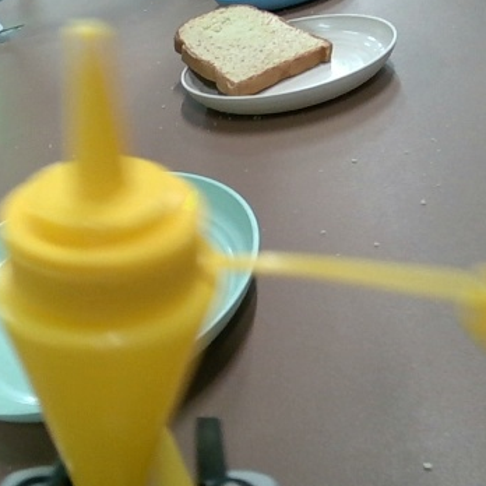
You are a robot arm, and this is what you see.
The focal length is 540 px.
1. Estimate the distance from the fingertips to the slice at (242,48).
The straight-line distance between the gripper tips and the slice at (242,48) is 446mm.
